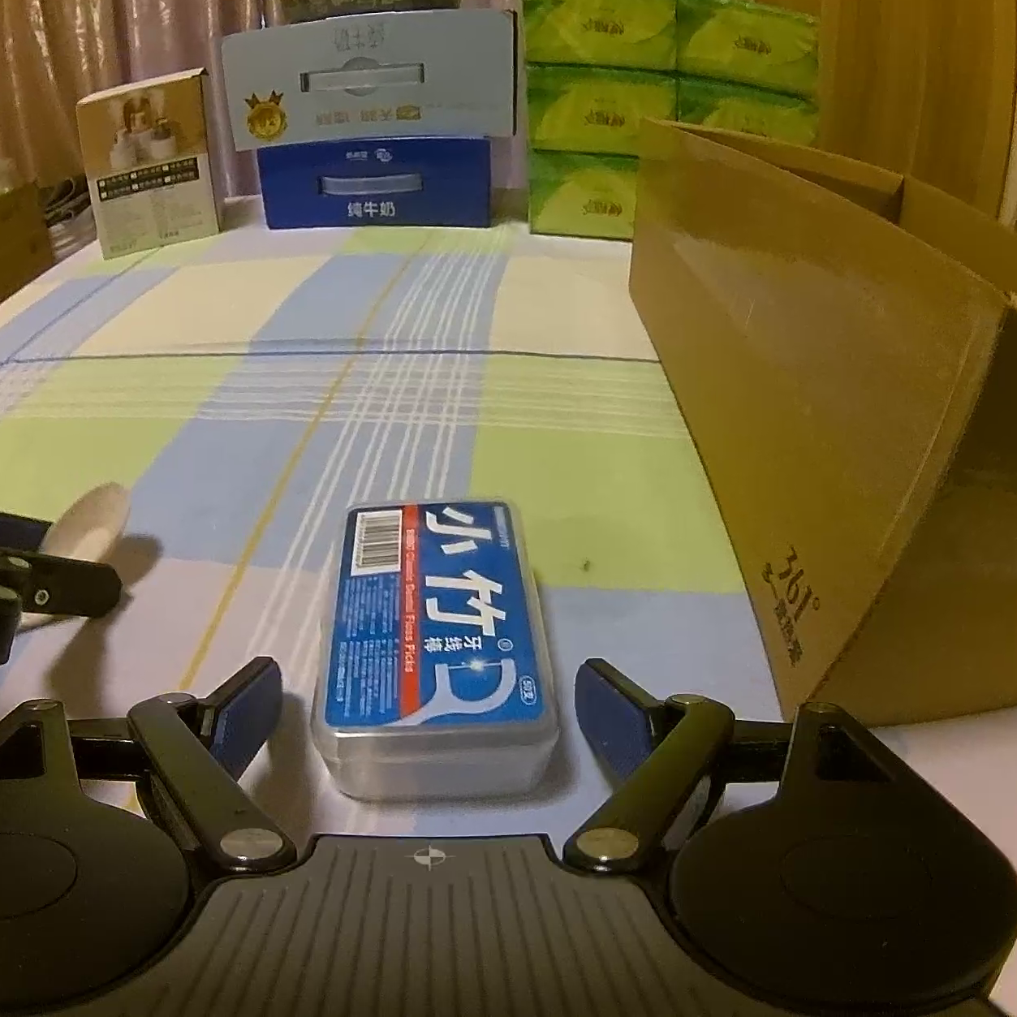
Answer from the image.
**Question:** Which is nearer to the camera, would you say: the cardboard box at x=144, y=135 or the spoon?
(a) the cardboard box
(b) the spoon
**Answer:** b

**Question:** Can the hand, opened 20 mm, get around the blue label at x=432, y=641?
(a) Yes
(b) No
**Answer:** b

